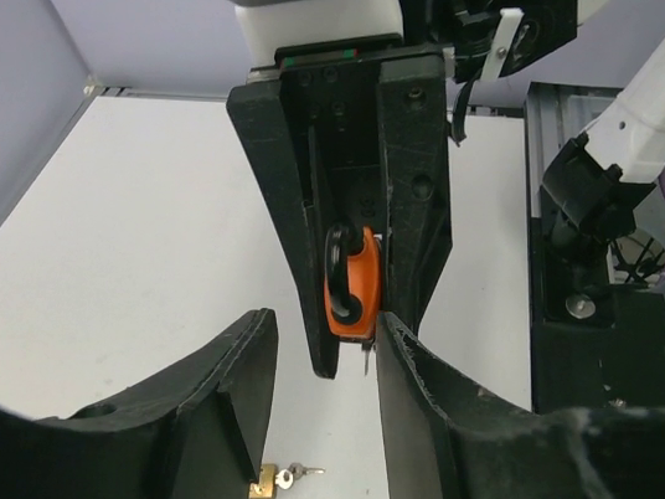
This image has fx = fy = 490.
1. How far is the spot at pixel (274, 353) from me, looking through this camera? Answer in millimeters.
Its depth is about 147 millimeters.
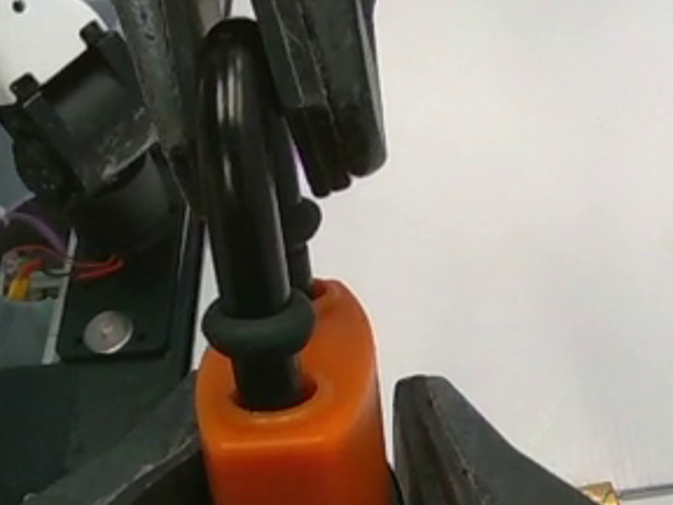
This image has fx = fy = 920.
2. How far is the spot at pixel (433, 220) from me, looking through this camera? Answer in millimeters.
Its depth is about 571 millimeters.
